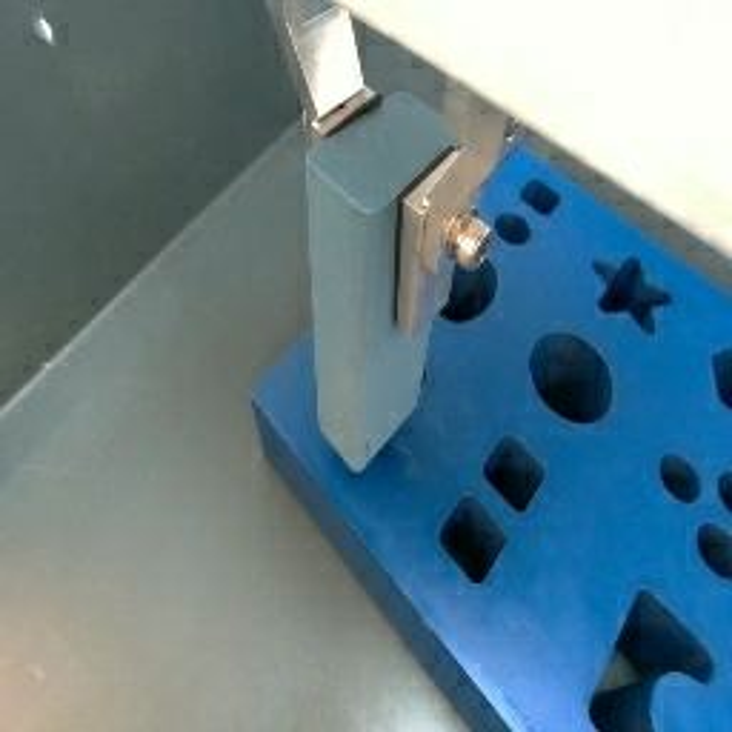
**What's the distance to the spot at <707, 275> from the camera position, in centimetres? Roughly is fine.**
31 centimetres

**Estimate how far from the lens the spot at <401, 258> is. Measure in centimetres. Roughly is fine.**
13 centimetres

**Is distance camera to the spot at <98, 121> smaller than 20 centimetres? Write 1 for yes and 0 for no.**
0

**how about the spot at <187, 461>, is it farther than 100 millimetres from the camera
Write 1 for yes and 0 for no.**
1

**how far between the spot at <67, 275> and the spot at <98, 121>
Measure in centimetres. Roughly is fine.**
7 centimetres

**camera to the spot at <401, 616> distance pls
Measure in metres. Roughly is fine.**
0.20 metres

